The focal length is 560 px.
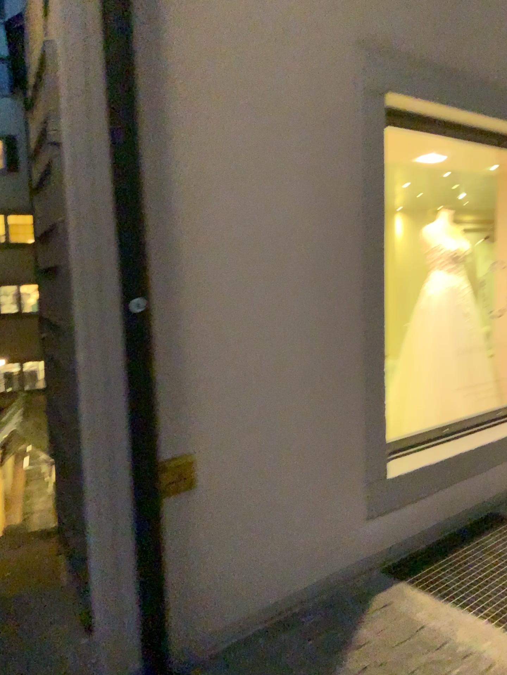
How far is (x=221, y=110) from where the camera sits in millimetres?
1885

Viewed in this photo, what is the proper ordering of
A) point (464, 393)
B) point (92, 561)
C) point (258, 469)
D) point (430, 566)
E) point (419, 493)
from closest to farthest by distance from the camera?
point (92, 561) < point (258, 469) < point (430, 566) < point (419, 493) < point (464, 393)

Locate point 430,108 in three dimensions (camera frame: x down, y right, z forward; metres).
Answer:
(-1.02, 0.82, 2.57)

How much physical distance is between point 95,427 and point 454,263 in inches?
122

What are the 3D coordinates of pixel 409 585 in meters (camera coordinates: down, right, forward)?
(1.07, 0.66, 2.35)

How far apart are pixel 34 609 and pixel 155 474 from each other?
103 cm

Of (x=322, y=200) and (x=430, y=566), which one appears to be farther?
(x=430, y=566)

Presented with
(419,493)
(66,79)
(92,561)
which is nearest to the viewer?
(66,79)

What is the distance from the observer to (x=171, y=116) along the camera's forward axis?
1776 mm

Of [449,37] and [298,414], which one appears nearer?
[298,414]

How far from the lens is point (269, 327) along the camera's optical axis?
6.77 ft

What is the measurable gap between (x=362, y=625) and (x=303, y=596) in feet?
0.85

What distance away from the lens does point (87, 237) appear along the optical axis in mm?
1646

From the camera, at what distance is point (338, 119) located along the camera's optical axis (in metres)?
2.22

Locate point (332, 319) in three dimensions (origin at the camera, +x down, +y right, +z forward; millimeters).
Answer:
(-45, 323, 2254)

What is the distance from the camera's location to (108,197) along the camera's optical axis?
165 centimetres

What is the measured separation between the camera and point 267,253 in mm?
2035

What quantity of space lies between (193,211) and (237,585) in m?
1.35

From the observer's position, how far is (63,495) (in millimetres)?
2545

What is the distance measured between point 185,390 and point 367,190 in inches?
45.7

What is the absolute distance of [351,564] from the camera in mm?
2406

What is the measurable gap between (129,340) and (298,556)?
44.9 inches

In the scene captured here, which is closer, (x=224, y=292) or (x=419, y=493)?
(x=224, y=292)
